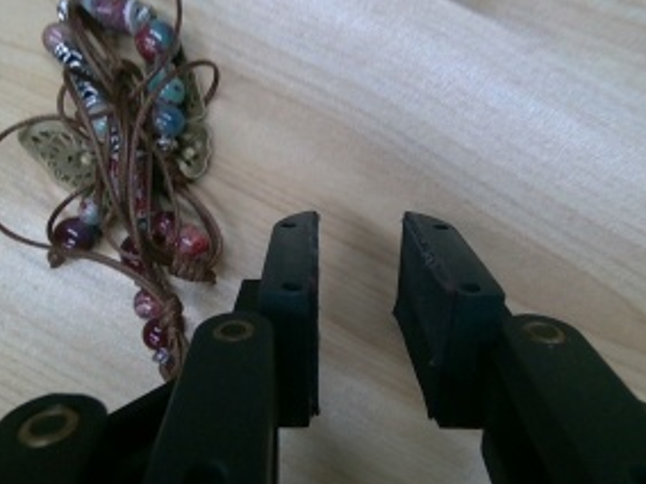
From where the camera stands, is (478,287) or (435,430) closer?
(478,287)

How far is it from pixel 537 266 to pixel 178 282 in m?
0.086

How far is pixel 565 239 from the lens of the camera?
11.7cm

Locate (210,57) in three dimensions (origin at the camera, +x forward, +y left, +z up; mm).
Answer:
(122, 28, 46)

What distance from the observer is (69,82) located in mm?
113

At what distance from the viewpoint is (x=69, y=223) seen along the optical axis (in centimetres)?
11.6

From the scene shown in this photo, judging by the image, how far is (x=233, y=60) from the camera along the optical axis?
12.2cm

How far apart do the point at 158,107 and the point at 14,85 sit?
43mm

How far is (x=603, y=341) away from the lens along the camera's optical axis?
0.116 metres

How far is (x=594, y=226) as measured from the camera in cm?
11.6

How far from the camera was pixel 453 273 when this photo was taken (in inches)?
2.97

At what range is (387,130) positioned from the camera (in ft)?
0.391

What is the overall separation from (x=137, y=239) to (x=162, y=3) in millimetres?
61

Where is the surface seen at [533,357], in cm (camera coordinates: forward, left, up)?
(6.6, -2.8, -1.5)

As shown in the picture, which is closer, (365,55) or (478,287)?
(478,287)

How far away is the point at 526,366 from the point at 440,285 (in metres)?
0.017

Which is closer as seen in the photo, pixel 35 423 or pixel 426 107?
pixel 35 423

